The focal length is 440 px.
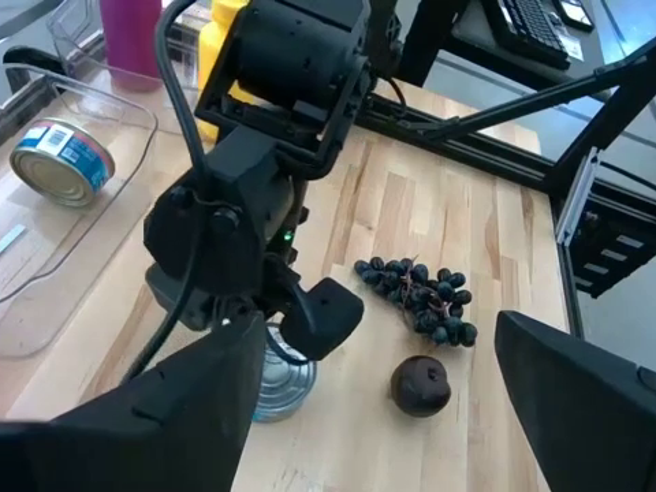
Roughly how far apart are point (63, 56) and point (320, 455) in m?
0.577

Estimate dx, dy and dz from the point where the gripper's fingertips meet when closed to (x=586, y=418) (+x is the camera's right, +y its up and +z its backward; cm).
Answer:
(3.0, -0.9, 3.6)

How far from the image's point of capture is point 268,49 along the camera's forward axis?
24.9cm

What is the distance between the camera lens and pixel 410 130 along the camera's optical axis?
2.285 feet

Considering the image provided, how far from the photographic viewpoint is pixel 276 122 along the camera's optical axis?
257 millimetres

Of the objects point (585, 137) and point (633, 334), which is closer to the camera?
point (585, 137)

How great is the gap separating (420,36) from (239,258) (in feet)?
2.678

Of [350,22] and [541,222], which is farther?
[541,222]

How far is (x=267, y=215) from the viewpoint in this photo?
238 millimetres

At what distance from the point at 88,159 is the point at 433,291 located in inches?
15.14

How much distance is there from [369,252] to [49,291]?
342mm

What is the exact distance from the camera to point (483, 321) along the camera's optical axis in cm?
52.8

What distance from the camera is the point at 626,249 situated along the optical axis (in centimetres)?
75.1

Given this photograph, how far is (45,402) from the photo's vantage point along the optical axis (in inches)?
14.50

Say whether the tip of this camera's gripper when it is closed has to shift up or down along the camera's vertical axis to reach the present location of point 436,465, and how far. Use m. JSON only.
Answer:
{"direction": "down", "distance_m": 0.187}

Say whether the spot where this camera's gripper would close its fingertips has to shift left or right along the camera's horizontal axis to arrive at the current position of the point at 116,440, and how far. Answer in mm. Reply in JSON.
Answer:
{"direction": "left", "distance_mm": 37}

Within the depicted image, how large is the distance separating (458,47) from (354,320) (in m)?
0.765

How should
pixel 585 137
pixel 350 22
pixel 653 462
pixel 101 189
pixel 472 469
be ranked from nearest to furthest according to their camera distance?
pixel 653 462
pixel 350 22
pixel 472 469
pixel 101 189
pixel 585 137

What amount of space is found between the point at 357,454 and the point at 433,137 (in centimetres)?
48.9

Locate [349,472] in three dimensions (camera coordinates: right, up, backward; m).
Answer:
(0.019, -0.201, -0.390)

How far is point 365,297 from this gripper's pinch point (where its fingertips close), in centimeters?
40.4

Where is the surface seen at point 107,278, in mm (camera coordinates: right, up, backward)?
(-220, -32, -449)

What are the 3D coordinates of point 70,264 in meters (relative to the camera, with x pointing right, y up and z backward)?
(-0.256, -0.018, -0.447)

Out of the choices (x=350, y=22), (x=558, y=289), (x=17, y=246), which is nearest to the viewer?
(x=350, y=22)

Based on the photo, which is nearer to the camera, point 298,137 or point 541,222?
point 298,137

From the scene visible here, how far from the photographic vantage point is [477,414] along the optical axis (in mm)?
451

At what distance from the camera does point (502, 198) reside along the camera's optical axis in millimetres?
685
